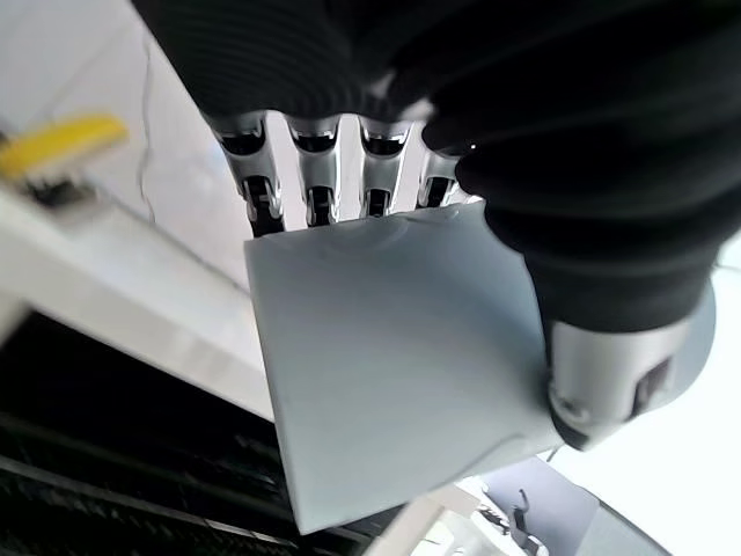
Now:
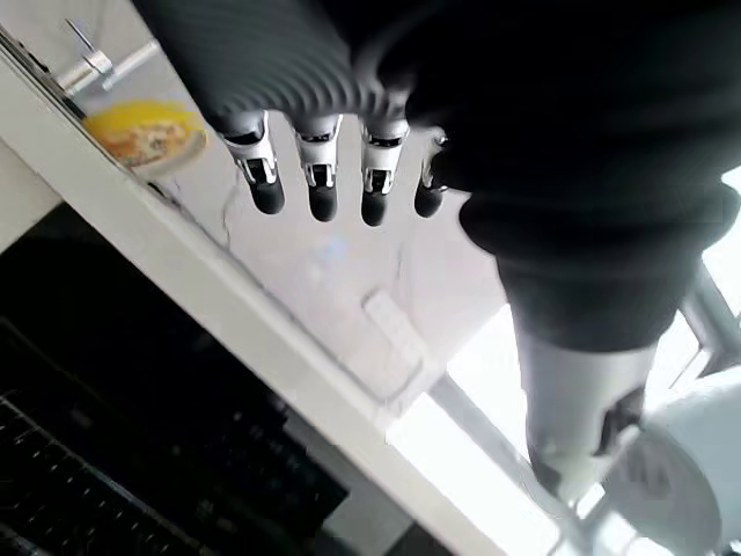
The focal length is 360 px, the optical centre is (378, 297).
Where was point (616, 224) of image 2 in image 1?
on the gripper
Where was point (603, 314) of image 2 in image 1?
on the gripper
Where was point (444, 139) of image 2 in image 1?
on the gripper
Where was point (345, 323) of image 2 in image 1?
hidden
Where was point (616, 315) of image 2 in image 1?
on the gripper
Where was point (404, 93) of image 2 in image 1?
on the gripper
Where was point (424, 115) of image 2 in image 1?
on the gripper
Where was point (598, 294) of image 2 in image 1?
on the gripper
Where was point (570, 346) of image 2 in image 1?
on the gripper
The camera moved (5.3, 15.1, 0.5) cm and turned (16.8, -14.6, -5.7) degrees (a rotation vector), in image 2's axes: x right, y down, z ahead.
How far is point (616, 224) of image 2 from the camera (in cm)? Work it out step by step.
In image 1: it moves with the camera, so can't triangulate
Depth ≈ 5.7 cm
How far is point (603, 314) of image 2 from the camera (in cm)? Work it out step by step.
In image 1: it moves with the camera, so can't triangulate
Depth ≈ 6.8 cm
